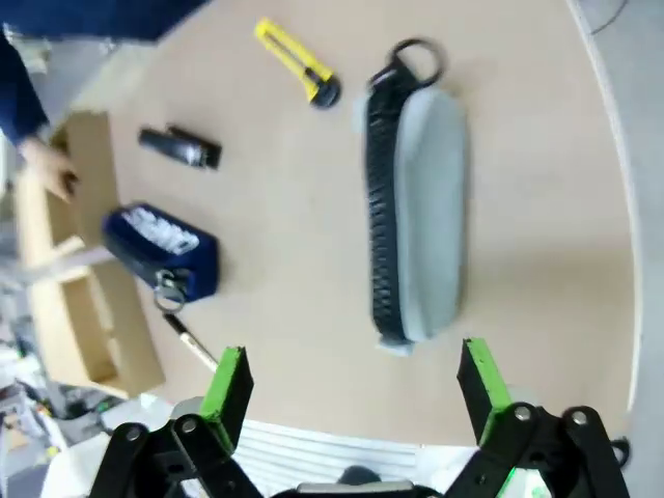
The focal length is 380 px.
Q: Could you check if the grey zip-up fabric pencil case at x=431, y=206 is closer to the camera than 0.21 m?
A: no
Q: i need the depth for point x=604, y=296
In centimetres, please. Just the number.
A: 26.8
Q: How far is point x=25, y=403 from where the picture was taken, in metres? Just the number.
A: 2.084
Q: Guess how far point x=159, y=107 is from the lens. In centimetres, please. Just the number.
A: 49.6
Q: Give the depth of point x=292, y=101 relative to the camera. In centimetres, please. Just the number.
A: 38.4
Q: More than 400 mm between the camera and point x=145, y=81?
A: yes
